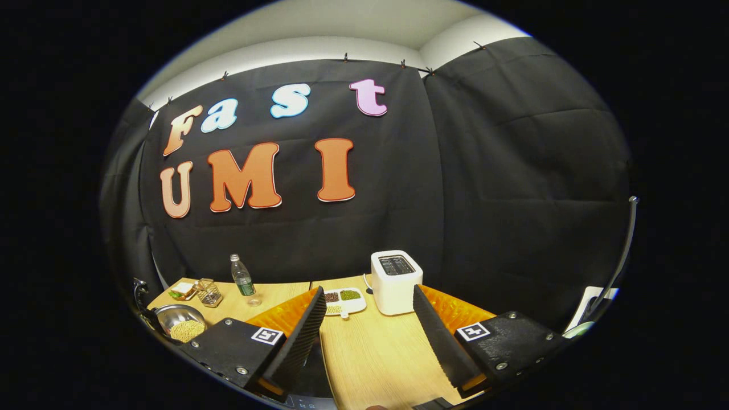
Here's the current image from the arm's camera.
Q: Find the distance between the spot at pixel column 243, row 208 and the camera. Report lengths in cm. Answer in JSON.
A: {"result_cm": 67.6}
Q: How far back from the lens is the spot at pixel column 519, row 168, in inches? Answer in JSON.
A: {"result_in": 19.6}
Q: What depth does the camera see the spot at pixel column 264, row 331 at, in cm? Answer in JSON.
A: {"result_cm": 6.2}
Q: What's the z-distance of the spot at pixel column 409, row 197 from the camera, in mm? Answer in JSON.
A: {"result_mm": 878}
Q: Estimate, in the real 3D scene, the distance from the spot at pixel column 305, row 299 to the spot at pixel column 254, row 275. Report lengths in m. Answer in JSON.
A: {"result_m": 0.817}
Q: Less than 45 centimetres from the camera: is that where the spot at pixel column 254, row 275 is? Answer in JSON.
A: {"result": false}
